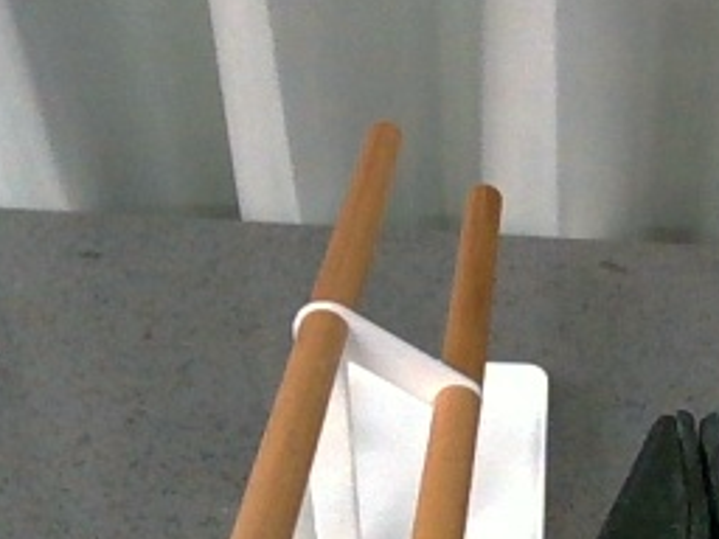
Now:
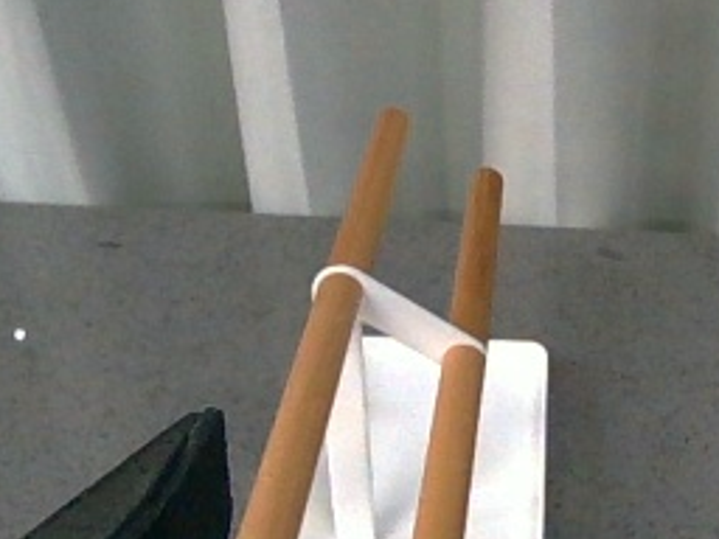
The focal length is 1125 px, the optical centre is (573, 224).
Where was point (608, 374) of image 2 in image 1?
[611, 400]
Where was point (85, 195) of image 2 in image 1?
[65, 199]
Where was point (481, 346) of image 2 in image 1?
[476, 384]
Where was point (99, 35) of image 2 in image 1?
[79, 34]
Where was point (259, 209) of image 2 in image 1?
[248, 216]
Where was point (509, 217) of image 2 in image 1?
[508, 229]
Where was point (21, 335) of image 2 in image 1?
out of view
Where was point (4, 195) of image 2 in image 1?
out of view
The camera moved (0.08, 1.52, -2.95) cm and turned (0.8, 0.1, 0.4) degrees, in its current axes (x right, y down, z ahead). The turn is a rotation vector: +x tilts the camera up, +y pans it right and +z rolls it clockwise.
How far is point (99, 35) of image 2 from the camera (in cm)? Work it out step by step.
Same point in image 1: (79, 34)
Lens distortion: small
Without the rotation = (79, 34) rotated by (-0.8, -0.1, -0.4) degrees = (77, 53)
Parallax in x = 77 - 99 = -22 px
Pixels from centre = 77 - 573 = -496 px
Depth = (focal length * move right - pixels from centre * move ahead) / parallax = (1125 * 0.08 - (-496) * (-2.95)) / (-22) = (90 - 1463.2) / (-22) = -1373.2 / (-22) = 62.4 cm
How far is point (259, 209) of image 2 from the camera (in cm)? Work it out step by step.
Same point in image 1: (248, 216)
Lens distortion: small
Without the rotation = (248, 216) rotated by (-0.8, -0.1, -0.4) degrees = (246, 234)
Parallax in y = 234 - 209 = 25 px
Pixels from centre = 234 - 224 = 10 px
Depth = (focal length * move down - pixels from centre * move ahead) / parallax = (1125 * 1.52 - 10 * (-2.95)) / 25 = (1710 - (-29.5)) / 25 = 1739.5 / 25 = 69.6 cm
